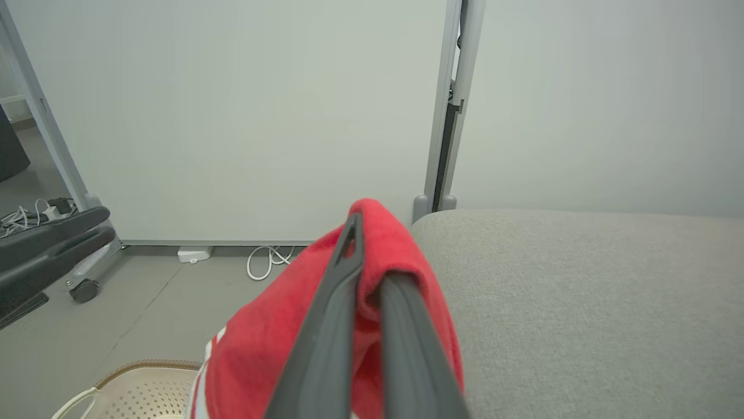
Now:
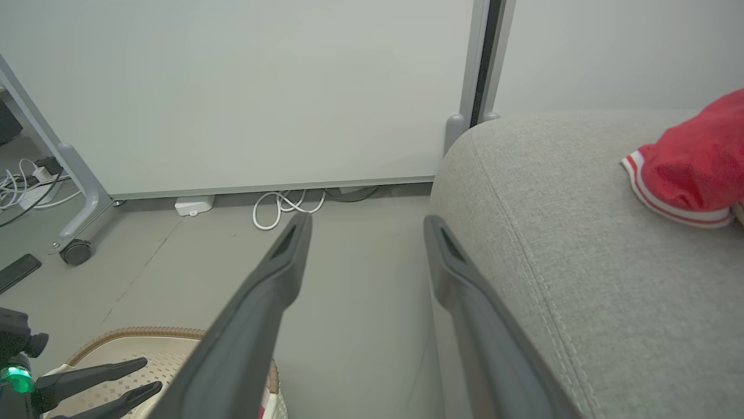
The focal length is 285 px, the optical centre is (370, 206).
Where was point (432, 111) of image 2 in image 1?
[403, 191]
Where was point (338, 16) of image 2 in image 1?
[333, 122]
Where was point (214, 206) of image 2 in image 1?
[212, 255]
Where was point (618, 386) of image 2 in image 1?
[464, 392]
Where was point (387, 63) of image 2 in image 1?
[368, 155]
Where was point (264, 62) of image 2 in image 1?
[273, 148]
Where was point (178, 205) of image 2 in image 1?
[180, 252]
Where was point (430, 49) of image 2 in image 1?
[401, 148]
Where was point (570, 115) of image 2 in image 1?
[488, 215]
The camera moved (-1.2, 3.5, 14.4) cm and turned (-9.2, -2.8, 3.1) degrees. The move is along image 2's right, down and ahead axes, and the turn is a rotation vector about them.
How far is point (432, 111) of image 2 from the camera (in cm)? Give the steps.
Match in image 1: (403, 191)
Lens distortion: small
Without the rotation = (403, 191) rotated by (9.2, 2.8, -3.1) degrees = (416, 142)
Parallax in y = 142 − 111 = 31 px
Pixels from centre = 142 − 206 = -64 px
Depth = (focal length × move down − pixels from centre × move ahead) ÷ parallax = (285 × 3.5 − (-64) × 14.4) ÷ 31 = (997.5 − (-921.6)) ÷ 31 = 1919.1 ÷ 31 = 61.9 cm
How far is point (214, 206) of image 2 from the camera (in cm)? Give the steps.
Match in image 1: (212, 255)
Lens distortion: small
Without the rotation = (212, 255) rotated by (9.2, 2.8, -3.1) degrees = (234, 216)
Parallax in x = 234 − 214 = 20 px
Pixels from centre = 234 − 370 = -136 px
Depth = (focal length × move right − pixels from centre × move ahead) ÷ parallax = (285 × (-1.2) − (-136) × 14.4) ÷ 20 = (-342 − (-1958.4)) ÷ 20 = 1616.4 ÷ 20 = 80.8 cm
